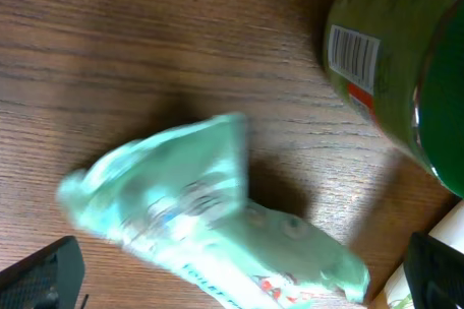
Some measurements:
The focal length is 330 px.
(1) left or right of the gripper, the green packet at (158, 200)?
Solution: left
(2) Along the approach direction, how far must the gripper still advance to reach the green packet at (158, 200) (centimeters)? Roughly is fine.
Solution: 1 cm
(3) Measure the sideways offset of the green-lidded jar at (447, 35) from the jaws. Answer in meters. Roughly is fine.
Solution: right by 0.04 m
